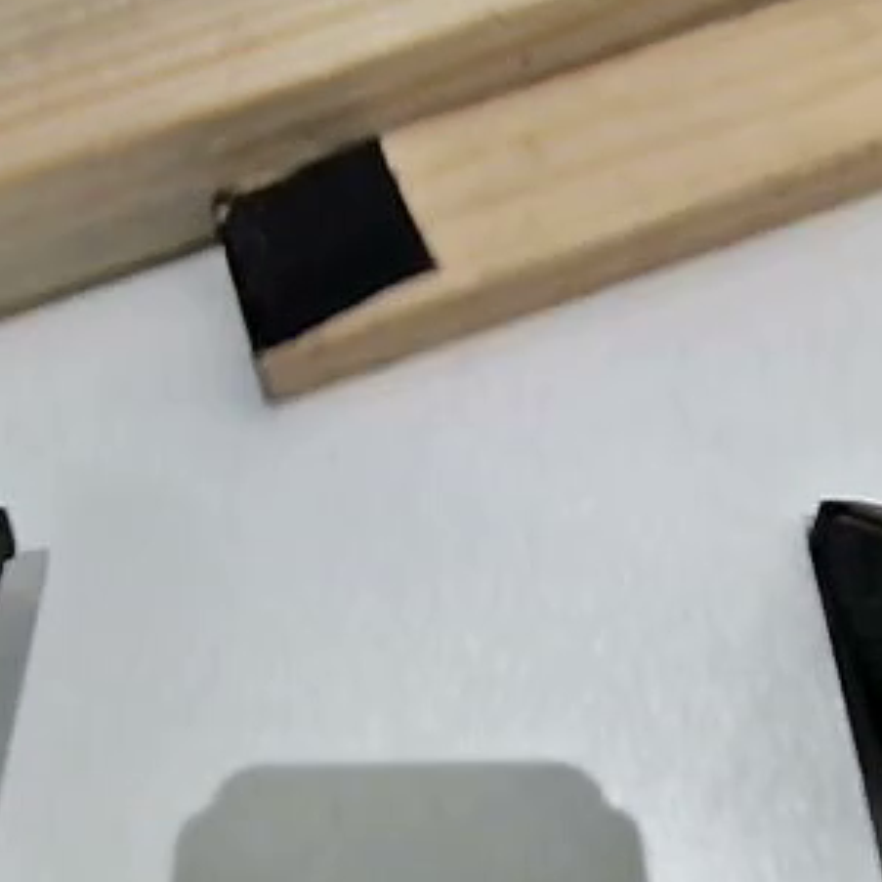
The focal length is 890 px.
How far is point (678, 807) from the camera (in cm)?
8.9
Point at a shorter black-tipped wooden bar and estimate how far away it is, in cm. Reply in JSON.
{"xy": [766, 130], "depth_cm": 11.1}
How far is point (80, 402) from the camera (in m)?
0.118
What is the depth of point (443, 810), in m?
0.091
